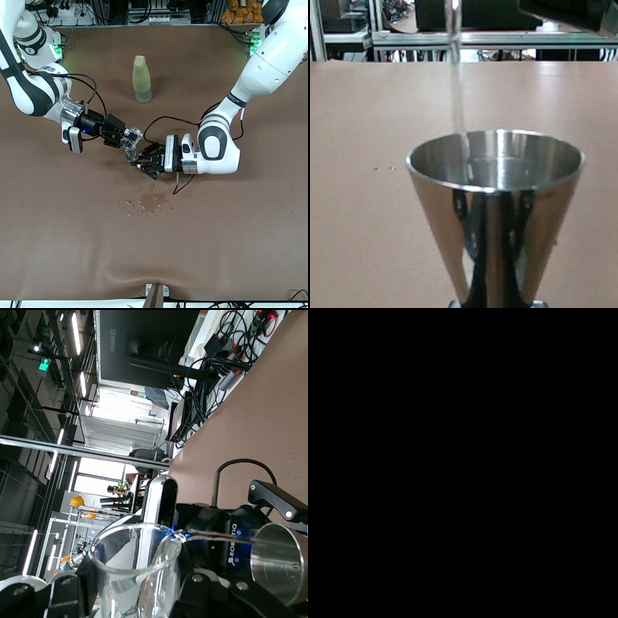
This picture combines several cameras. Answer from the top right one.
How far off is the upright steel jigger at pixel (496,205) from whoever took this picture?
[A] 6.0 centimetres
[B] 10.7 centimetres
[B] 10.7 centimetres
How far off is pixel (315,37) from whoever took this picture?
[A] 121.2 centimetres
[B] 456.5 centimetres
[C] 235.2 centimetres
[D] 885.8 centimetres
[A] 121.2 centimetres
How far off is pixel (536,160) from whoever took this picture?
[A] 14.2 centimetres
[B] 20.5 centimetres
[A] 14.2 centimetres
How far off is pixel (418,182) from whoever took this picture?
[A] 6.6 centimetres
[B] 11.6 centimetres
[B] 11.6 centimetres
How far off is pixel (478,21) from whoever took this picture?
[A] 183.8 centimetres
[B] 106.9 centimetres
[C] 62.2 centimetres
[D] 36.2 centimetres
[A] 183.8 centimetres
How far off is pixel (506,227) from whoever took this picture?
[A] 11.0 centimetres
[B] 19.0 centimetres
[A] 11.0 centimetres
